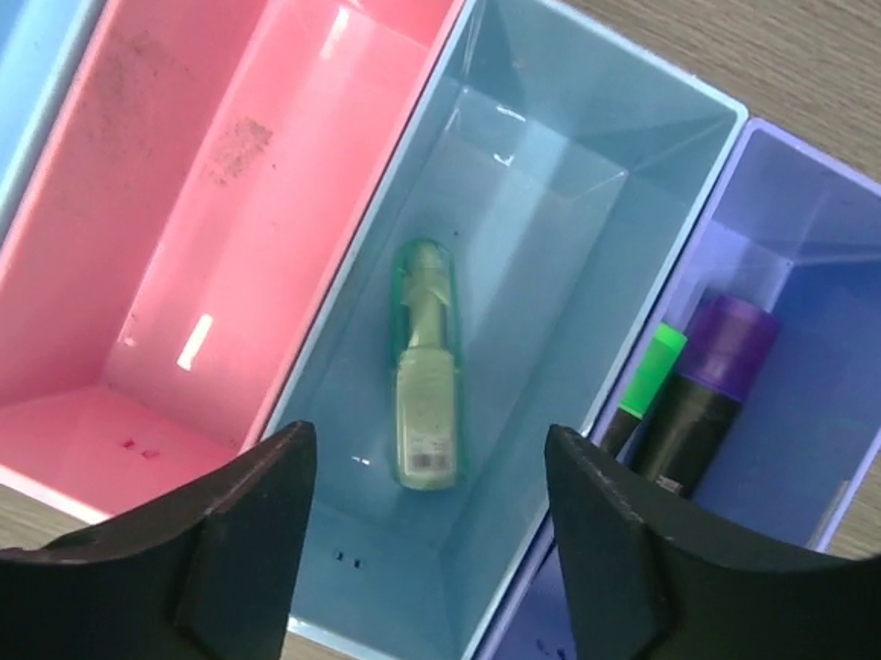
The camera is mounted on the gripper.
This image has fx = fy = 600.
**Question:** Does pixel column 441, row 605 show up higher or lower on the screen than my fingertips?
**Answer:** Lower

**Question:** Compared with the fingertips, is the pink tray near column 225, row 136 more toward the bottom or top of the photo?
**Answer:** Top

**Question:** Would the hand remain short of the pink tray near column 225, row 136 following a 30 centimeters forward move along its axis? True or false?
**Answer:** False

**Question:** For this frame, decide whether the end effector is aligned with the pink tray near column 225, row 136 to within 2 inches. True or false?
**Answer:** False

